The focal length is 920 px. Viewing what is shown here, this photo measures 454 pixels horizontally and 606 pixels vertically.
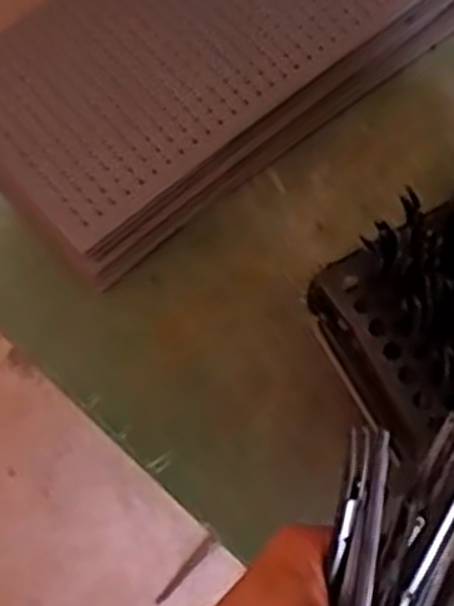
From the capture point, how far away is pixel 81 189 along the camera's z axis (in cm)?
48.3

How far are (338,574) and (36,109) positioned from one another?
1.017ft

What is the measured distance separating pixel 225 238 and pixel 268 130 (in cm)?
6.2

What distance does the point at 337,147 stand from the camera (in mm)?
517

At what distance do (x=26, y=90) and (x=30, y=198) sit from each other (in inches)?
2.41

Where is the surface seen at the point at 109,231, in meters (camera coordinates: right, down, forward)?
(-0.058, -0.037, 0.475)

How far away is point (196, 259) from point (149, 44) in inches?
4.64

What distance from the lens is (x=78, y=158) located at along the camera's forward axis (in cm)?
48.8

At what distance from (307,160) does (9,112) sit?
162 millimetres

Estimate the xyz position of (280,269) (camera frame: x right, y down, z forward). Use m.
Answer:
(0.029, -0.018, 0.483)

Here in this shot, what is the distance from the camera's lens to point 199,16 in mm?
500

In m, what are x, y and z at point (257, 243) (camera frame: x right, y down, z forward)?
(0.017, -0.032, 0.493)

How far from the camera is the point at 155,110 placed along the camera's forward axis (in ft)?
1.60

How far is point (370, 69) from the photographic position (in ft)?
1.68

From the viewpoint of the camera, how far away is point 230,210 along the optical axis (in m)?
0.50

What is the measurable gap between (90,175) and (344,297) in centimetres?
16.1

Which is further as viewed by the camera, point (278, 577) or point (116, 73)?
point (116, 73)

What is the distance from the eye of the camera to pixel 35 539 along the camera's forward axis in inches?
42.55

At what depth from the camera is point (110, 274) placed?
489 mm

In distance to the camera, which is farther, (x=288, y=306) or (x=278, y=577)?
(x=288, y=306)
